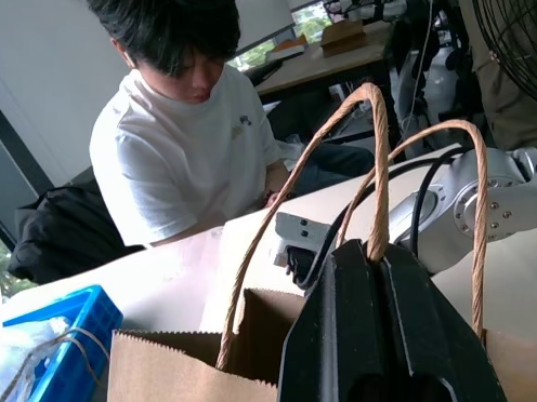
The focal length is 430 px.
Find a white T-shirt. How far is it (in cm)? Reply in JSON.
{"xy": [178, 165], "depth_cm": 87.4}
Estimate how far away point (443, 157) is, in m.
0.293
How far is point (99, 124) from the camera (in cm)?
83.3
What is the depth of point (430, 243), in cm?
29.1
